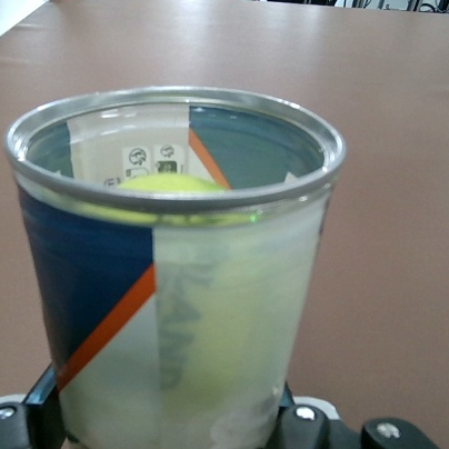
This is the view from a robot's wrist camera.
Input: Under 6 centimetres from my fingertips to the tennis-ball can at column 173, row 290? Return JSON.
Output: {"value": false}
